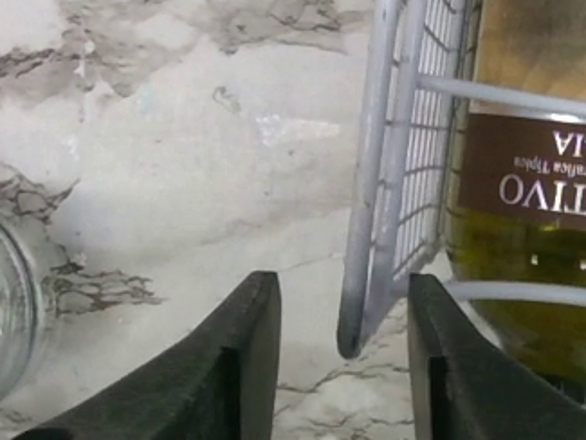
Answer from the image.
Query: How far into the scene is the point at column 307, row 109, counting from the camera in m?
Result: approximately 0.292 m
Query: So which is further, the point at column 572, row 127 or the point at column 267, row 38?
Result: the point at column 267, row 38
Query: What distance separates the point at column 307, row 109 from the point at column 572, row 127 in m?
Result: approximately 0.122 m
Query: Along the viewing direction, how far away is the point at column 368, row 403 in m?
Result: approximately 0.296 m
